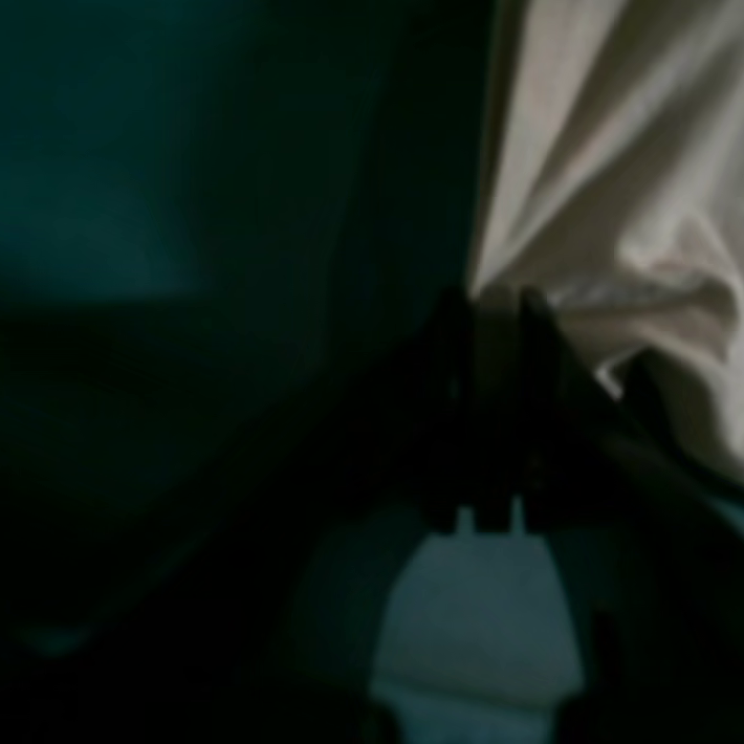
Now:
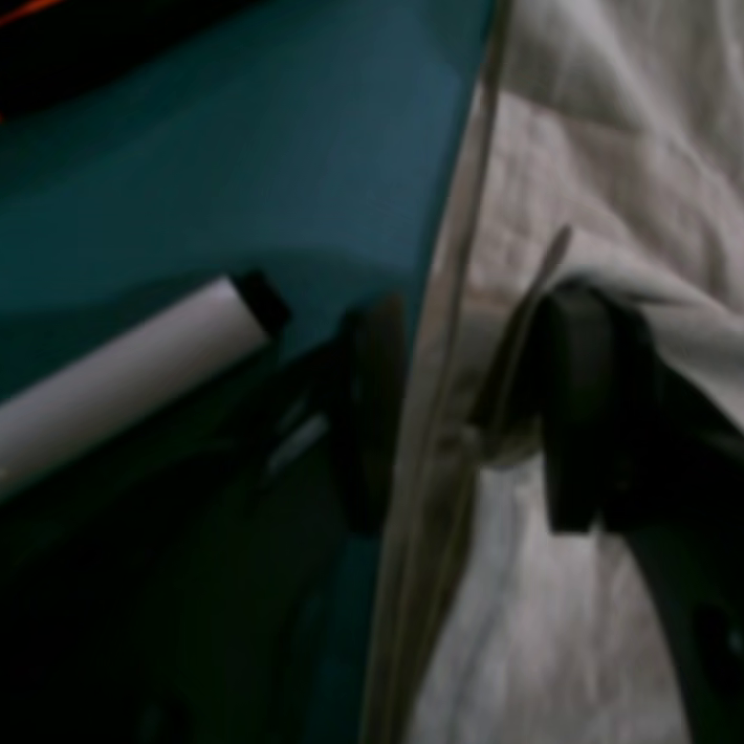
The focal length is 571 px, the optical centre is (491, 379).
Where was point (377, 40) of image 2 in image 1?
out of view
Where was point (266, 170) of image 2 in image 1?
out of view
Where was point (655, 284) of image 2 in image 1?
out of view
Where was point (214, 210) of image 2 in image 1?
out of view
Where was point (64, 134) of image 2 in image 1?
out of view
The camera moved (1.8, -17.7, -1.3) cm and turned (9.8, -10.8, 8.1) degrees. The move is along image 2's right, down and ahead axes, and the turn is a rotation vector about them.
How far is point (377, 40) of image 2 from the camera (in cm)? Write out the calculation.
In image 1: out of view, so can't triangulate
Depth by eye ≈ 14.2 cm
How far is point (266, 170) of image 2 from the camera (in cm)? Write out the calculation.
In image 1: out of view, so can't triangulate
Depth by eye ≈ 13.6 cm
